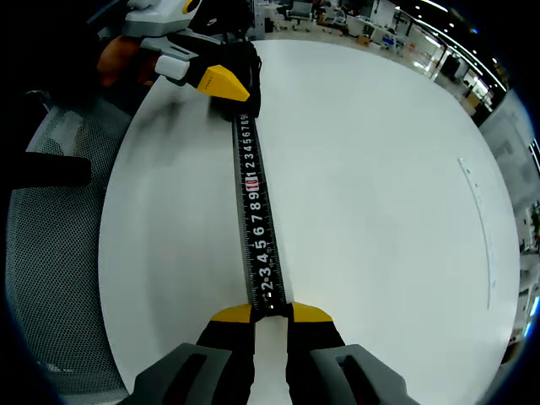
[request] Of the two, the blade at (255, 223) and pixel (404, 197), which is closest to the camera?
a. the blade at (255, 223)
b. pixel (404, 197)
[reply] a
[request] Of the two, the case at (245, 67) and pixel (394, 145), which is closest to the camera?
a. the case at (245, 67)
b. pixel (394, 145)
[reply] a
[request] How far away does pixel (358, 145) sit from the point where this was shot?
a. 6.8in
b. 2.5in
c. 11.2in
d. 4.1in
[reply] a
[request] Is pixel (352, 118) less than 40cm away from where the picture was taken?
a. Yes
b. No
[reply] a
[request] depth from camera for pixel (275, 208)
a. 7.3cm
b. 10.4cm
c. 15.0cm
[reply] c
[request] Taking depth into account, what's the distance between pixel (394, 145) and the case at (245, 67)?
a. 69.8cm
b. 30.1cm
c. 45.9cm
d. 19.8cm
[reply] d
